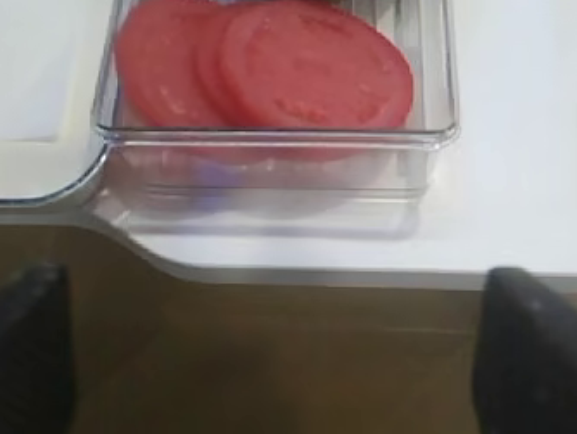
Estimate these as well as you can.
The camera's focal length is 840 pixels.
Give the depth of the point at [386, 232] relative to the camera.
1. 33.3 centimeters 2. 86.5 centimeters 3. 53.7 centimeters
1
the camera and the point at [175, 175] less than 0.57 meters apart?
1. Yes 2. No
1
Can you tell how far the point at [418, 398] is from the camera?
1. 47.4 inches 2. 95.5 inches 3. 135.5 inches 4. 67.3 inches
1
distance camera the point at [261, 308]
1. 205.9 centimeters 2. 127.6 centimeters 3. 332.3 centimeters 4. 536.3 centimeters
2
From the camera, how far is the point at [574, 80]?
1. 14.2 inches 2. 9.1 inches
1
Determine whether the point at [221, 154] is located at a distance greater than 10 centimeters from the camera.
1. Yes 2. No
1
